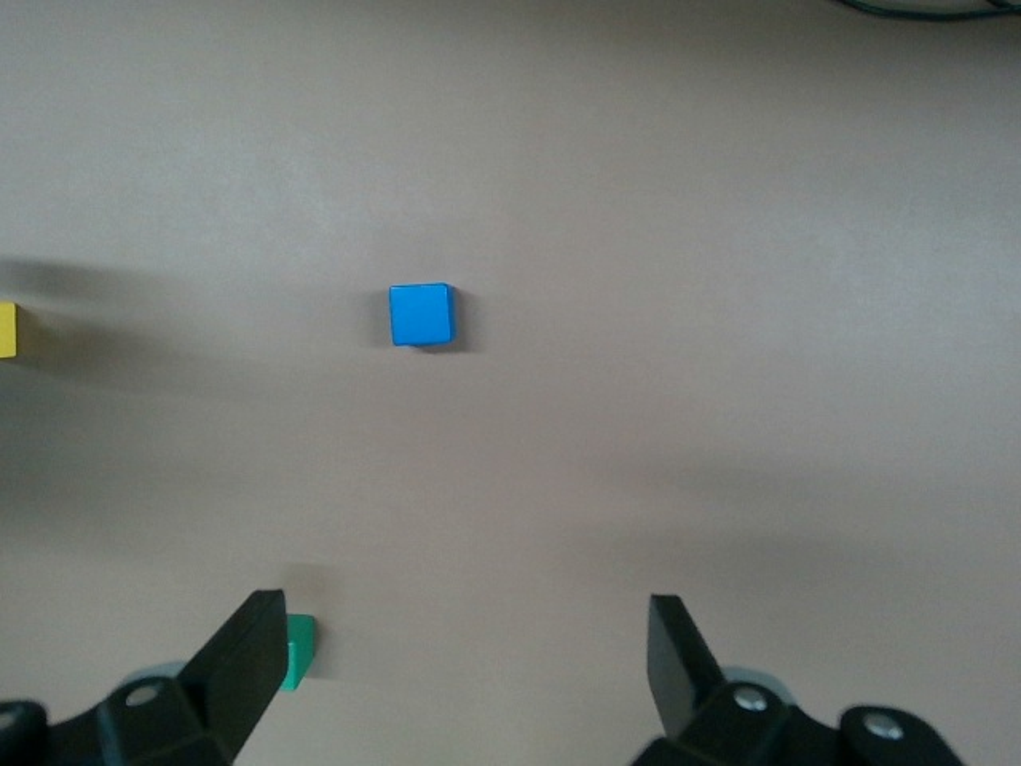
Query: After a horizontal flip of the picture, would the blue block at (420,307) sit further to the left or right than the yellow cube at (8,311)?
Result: left
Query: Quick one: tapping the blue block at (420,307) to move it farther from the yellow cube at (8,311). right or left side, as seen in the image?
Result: left
